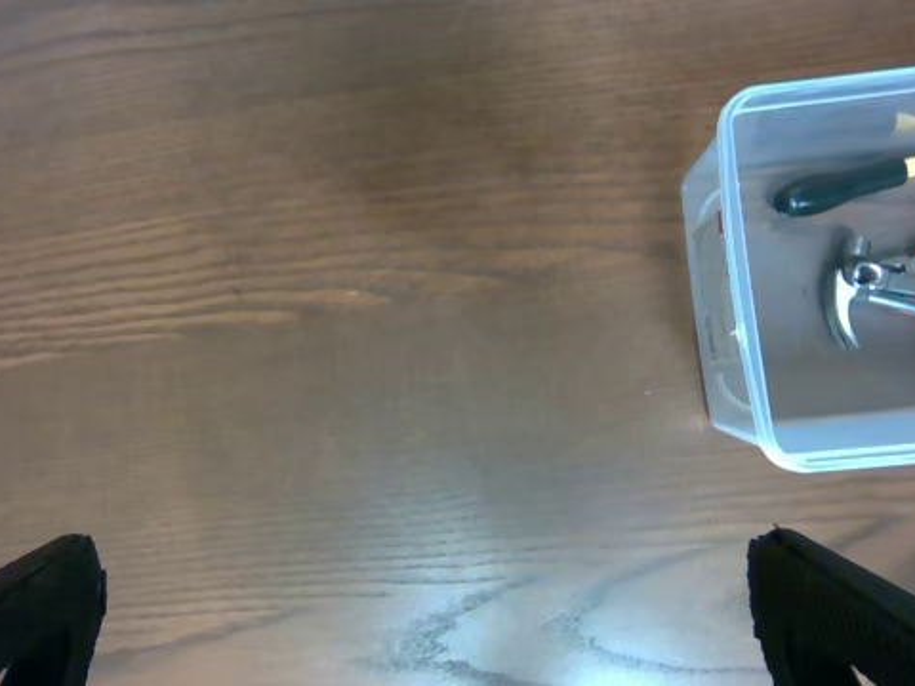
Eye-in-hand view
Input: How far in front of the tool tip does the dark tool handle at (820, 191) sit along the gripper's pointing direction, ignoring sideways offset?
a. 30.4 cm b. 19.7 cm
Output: a.
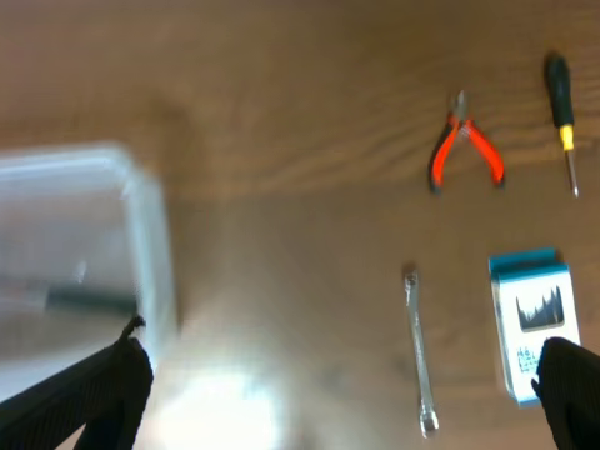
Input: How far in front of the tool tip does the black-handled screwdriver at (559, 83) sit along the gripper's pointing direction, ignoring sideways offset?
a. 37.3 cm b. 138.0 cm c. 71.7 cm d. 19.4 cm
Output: a.
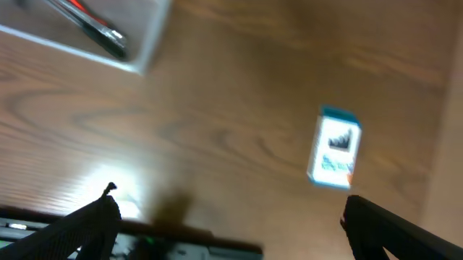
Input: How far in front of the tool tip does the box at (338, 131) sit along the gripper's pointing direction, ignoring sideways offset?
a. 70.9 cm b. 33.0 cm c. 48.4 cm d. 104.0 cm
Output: b.
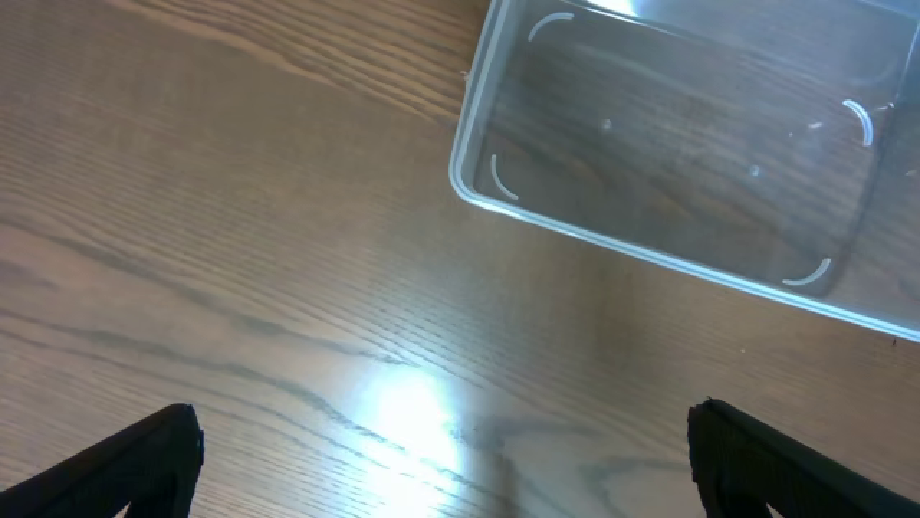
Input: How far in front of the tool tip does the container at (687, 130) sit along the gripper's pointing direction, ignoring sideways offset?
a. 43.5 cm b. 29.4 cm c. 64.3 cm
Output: b.
